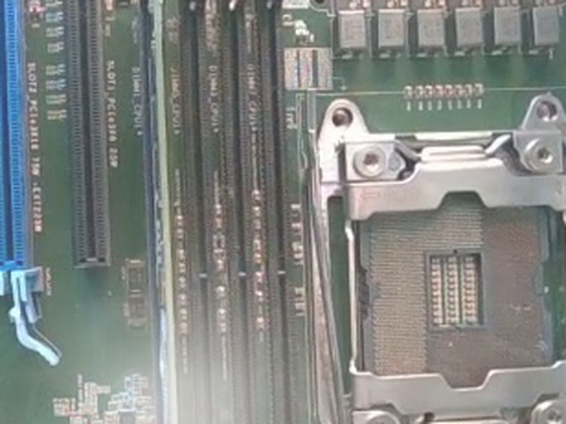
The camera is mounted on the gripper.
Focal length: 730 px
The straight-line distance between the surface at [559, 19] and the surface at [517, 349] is 9 cm.
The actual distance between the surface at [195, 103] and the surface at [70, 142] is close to 3 cm.
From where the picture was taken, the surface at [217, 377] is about 19 cm away.
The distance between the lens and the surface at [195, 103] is 19 cm.
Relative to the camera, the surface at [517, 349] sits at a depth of 20 cm.
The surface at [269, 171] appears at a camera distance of 19 cm.
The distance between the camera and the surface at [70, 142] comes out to 18 cm.
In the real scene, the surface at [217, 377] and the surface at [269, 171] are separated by 6 cm, point to point.
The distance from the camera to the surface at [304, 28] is 20 cm.
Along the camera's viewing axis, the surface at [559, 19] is 21 cm out.
